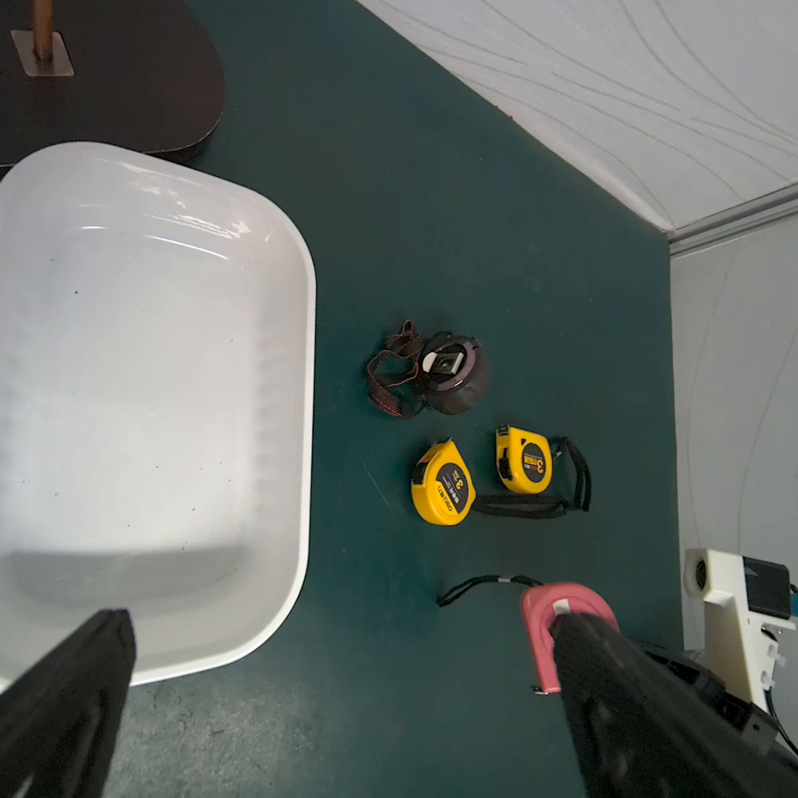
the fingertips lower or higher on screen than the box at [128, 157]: lower
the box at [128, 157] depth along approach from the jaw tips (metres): 0.204
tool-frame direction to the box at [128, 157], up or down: up
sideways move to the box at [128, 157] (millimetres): left by 117
